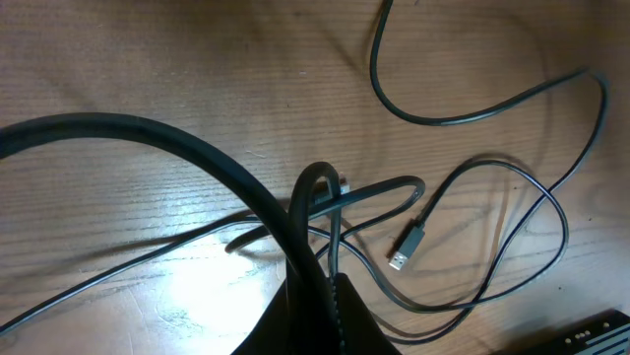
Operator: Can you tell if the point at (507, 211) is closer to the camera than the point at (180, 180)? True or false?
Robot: false
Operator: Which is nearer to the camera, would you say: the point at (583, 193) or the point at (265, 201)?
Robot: the point at (265, 201)
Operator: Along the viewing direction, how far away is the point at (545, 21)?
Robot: about 26.8 cm
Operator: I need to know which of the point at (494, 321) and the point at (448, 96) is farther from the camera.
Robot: the point at (494, 321)
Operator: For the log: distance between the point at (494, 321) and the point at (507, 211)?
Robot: about 13.8 cm
